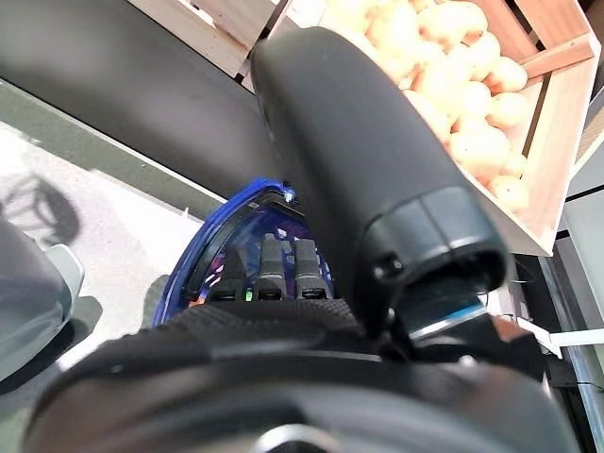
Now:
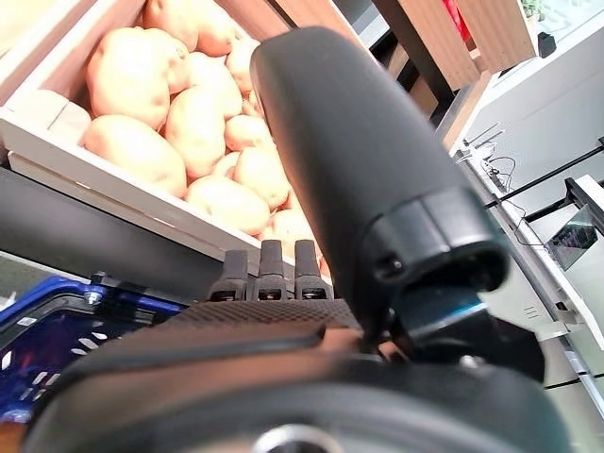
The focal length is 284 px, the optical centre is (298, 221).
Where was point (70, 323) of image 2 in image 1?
[274, 216]
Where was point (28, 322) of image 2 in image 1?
[255, 205]
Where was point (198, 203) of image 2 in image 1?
hidden
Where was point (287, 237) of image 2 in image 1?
[469, 155]
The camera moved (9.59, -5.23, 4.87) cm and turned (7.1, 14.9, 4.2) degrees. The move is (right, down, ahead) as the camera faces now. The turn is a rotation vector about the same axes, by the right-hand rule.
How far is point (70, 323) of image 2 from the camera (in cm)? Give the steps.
In image 1: (274, 216)
Lens distortion: small
Without the rotation = (274, 216) rotated by (-7.1, -14.9, -4.2) degrees = (197, 257)
Shift in x = 197 - 70 = 127 px
Pixels from centre = 197 - 298 = -101 px
Depth = (focal length * move right - pixels from centre * move ahead) / shift = (284 * 9.59 - (-101) * 4.87) / 127 = (2723.56 - (-491.87)) / 127 = 3215.43 / 127 = 25.3 cm
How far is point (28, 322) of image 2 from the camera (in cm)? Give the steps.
In image 1: (255, 205)
Lens distortion: small
Without the rotation = (255, 205) rotated by (-7.1, -14.9, -4.2) degrees = (174, 247)
Shift in x = 174 - 28 = 146 px
Pixels from centre = 174 - 298 = -124 px
Depth = (focal length * move right - pixels from centre * move ahead) / shift = (284 * 9.59 - (-124) * 4.87) / 146 = (2723.56 - (-603.88)) / 146 = 3327.44 / 146 = 22.8 cm
